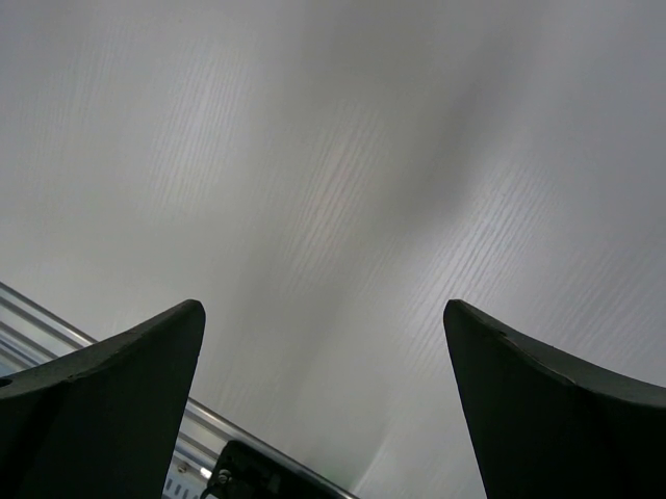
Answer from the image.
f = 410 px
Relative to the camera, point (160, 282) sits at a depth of 363mm.
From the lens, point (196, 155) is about 320mm away.
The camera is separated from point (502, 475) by 101mm.
